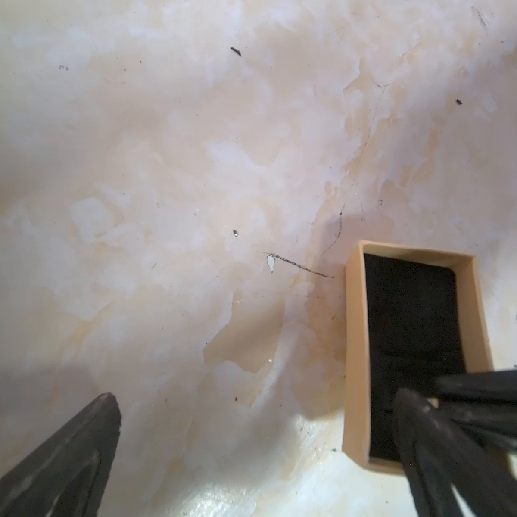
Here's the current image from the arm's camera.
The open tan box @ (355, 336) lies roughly 5.3 centimetres from the fingertips.
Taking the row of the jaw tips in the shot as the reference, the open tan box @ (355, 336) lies above it.
